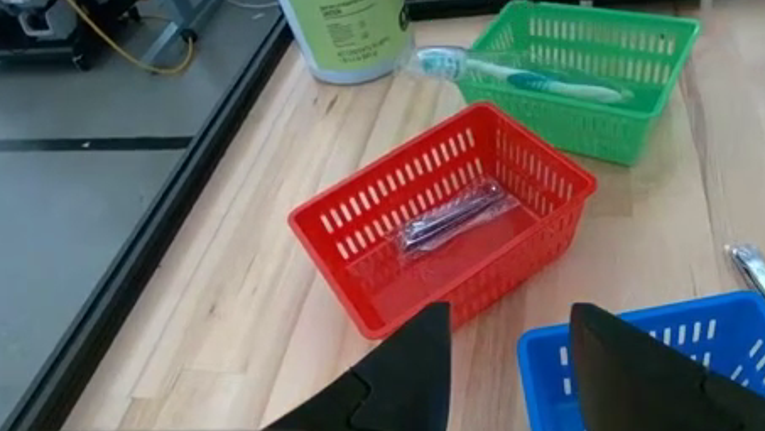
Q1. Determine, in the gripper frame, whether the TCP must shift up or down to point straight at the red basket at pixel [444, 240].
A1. down

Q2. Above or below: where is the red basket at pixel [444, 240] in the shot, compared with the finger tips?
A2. above

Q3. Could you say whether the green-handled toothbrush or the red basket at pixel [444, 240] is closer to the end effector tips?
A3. the red basket

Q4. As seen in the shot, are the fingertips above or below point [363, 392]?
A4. above

